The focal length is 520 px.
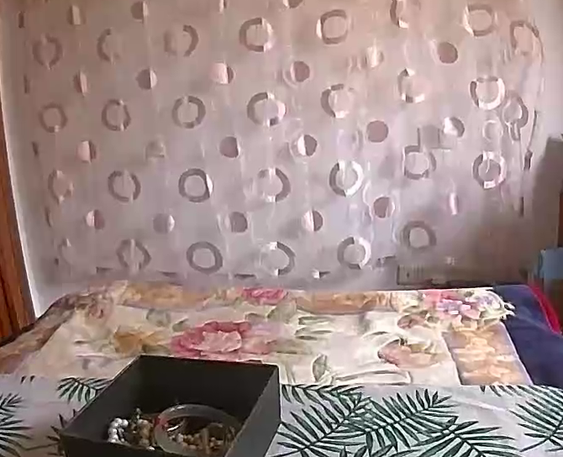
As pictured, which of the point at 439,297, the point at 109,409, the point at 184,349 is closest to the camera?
the point at 109,409

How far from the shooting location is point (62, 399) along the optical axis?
18.23 inches

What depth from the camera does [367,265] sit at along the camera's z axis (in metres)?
2.221

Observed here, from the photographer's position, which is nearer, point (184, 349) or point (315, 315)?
point (184, 349)

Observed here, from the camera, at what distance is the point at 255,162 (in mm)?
2172

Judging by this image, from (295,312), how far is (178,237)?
98.8 centimetres

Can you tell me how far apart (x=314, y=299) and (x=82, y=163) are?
133.0cm

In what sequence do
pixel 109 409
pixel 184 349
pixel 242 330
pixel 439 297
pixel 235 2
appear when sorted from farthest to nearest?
1. pixel 235 2
2. pixel 439 297
3. pixel 242 330
4. pixel 184 349
5. pixel 109 409

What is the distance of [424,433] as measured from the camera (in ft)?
1.257

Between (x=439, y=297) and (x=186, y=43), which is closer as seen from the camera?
(x=439, y=297)

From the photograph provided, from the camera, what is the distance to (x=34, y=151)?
2.224 metres

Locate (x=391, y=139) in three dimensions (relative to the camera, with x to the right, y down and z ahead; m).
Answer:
(0.454, -0.378, 2.108)

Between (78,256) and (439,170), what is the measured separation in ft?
5.463

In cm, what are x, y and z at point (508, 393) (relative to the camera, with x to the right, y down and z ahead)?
(21.5, 14.3, 43.0)

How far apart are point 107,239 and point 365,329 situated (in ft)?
4.700

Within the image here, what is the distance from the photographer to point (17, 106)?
218.2 cm

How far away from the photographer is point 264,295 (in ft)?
5.060

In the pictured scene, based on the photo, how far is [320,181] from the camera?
2169 millimetres

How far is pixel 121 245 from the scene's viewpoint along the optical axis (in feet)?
7.493

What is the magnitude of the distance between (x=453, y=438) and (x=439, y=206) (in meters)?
1.855

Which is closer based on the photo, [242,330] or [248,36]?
[242,330]

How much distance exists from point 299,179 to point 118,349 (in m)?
1.198

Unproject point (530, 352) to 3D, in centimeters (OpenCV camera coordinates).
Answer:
(59.3, 26.3, 109.6)
